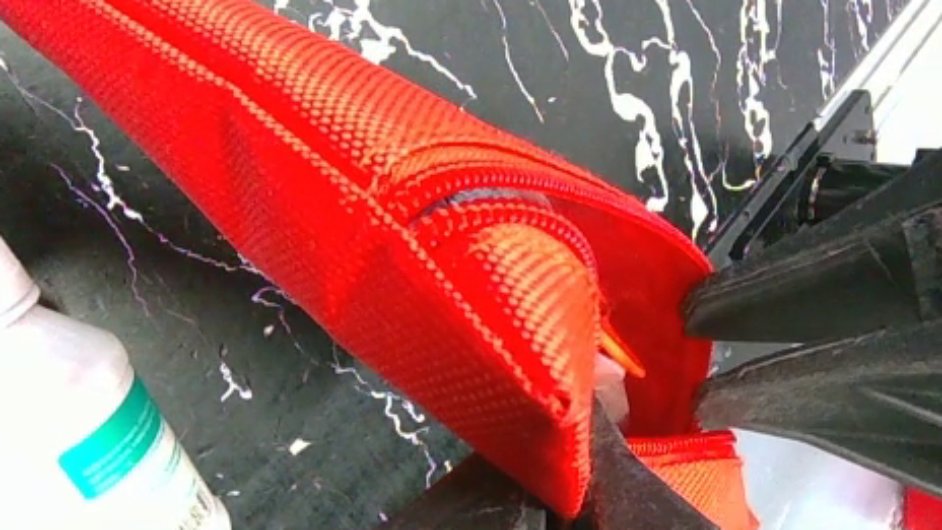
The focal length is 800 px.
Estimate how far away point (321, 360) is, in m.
0.268
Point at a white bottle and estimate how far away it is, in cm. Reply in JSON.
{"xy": [55, 445], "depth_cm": 16.8}
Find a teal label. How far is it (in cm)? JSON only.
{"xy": [96, 464], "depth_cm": 17.4}
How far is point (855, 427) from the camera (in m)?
0.180
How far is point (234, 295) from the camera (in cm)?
24.0
